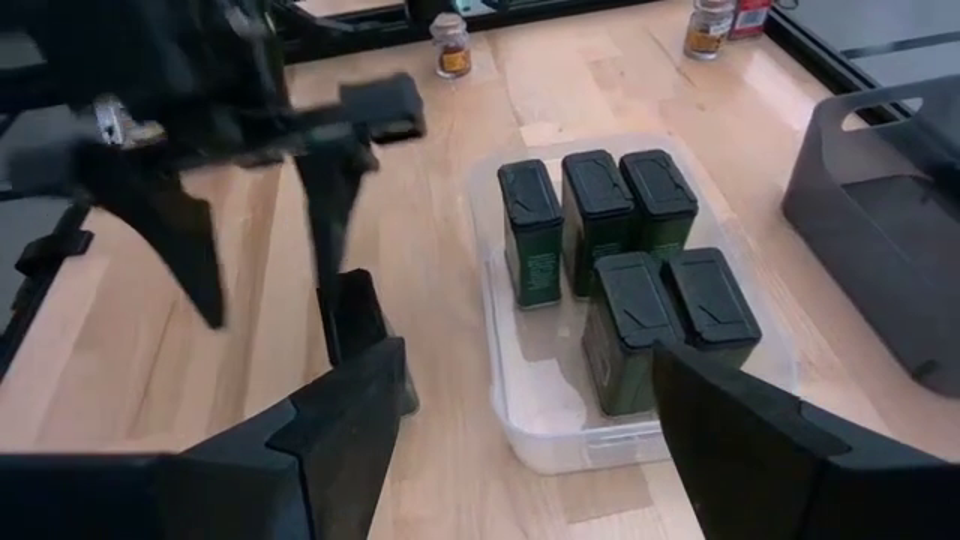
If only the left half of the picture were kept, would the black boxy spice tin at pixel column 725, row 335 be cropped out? yes
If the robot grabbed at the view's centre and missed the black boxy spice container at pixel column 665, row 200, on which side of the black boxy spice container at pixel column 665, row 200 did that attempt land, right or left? left
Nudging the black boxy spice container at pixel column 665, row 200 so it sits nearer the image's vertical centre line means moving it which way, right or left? left
